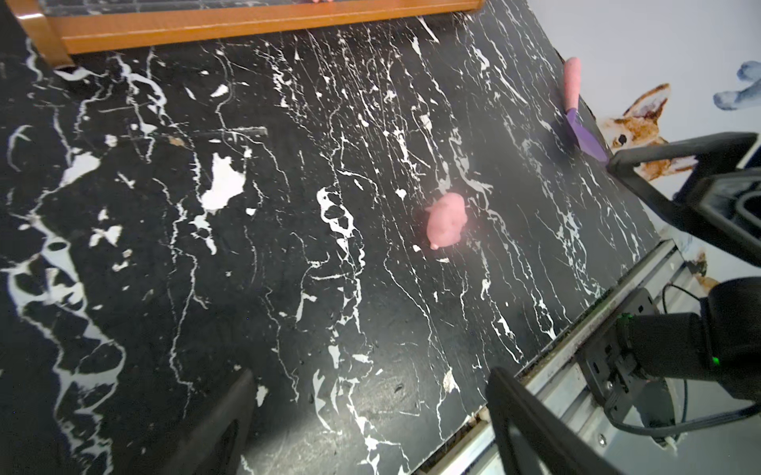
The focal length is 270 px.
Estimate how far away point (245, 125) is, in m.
0.21
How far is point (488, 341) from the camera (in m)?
0.24
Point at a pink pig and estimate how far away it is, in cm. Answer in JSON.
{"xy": [448, 218], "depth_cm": 23.3}
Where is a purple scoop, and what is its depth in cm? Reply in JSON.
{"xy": [590, 145], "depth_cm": 41.4}
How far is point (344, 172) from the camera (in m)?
0.23
